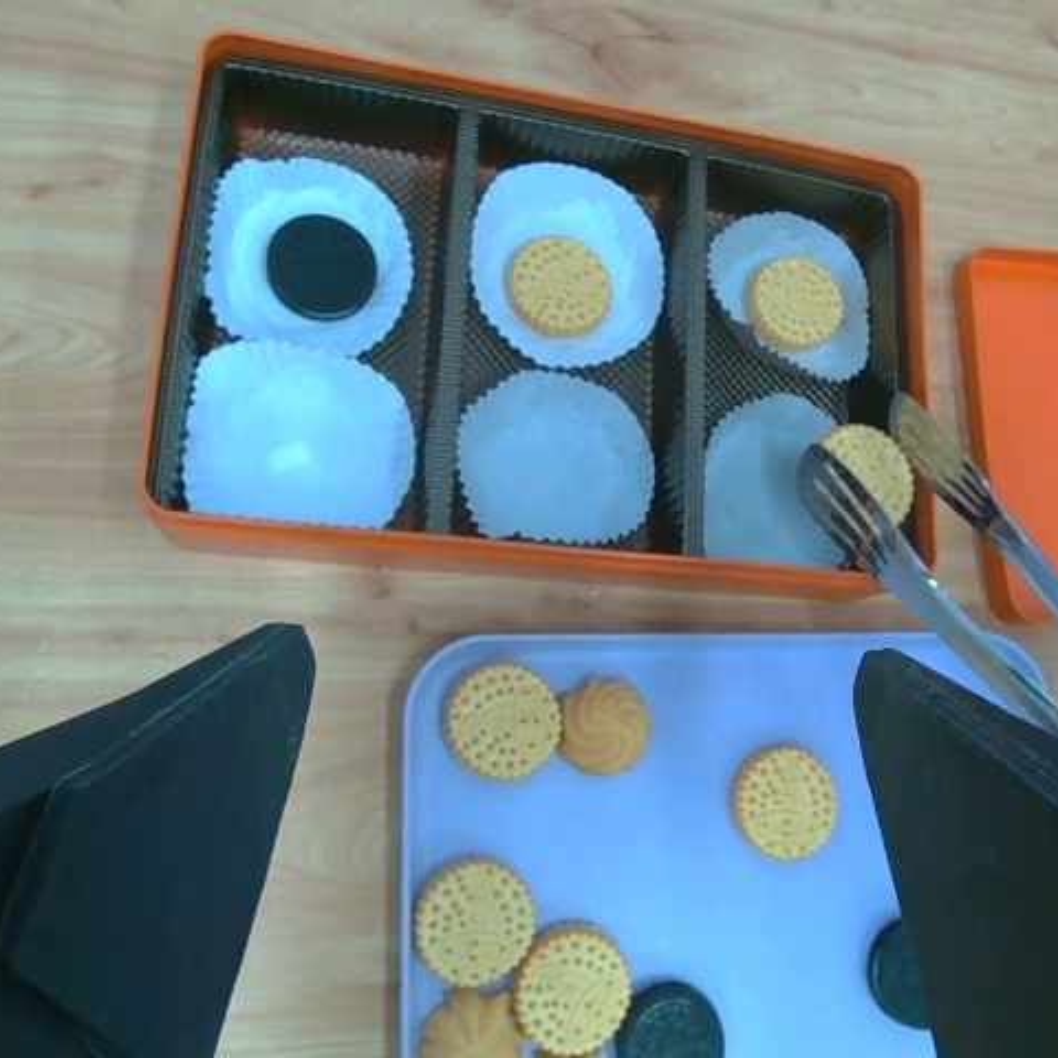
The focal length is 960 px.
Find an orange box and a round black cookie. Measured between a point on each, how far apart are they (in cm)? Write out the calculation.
Orange box: pixel (289, 98), depth ≈ 39.5 cm
Round black cookie: pixel (322, 263), depth ≈ 40.5 cm
Offset across the image ≈ 6.8 cm
Depth offset = 40.5 − 39.5 = 1.0 cm
Straight-line distance = √(offset across the image² + depth offset²) = √(6.8² + 1.0²) = 6.9 cm
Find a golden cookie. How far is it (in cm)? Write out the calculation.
Pixel: (783, 794)
Edges: (784, 746), (784, 858)
Size in the image = 858 − 746 = 112 px
True size ≈ 4.8 cm
Depth = focal length × true size / size in the image = 960 × 4.8 / 112 = 41.1 cm
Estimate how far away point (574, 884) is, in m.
0.394
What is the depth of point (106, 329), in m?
0.392
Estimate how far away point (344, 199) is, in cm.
41.3
